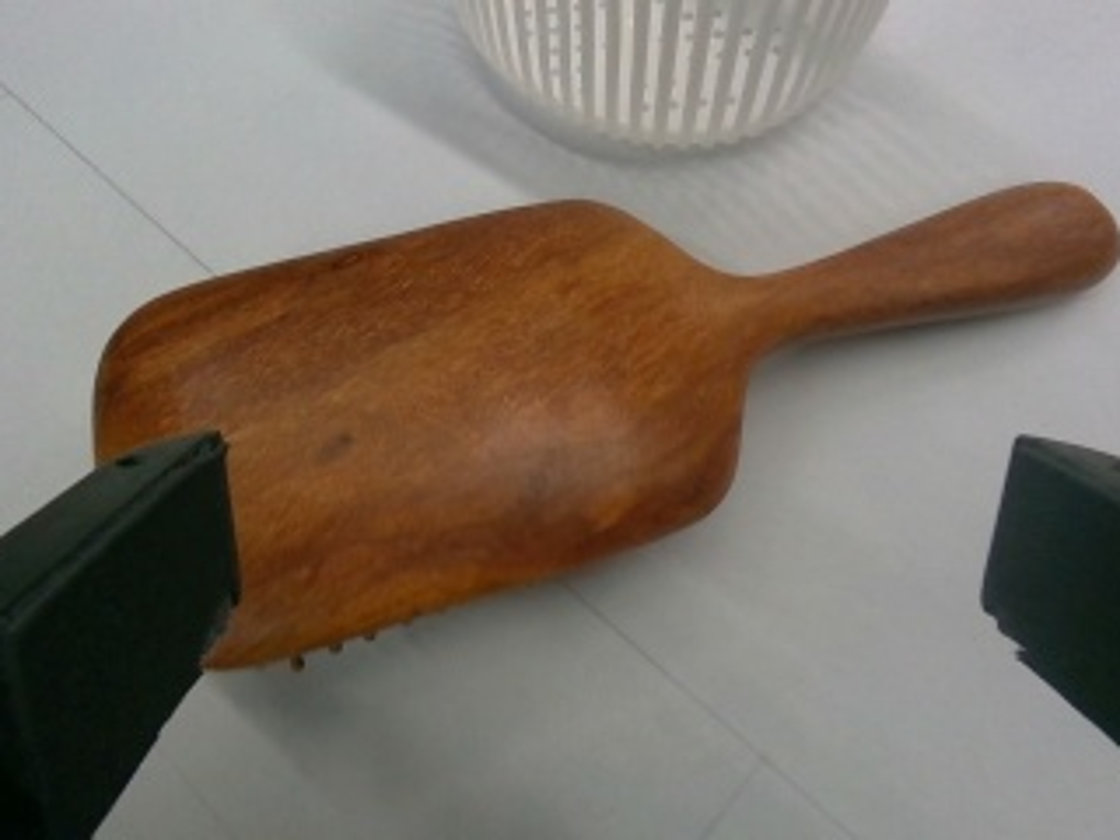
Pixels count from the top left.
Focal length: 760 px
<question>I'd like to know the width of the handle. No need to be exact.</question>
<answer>1 inch</answer>
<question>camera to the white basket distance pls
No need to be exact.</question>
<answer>7 inches</answer>
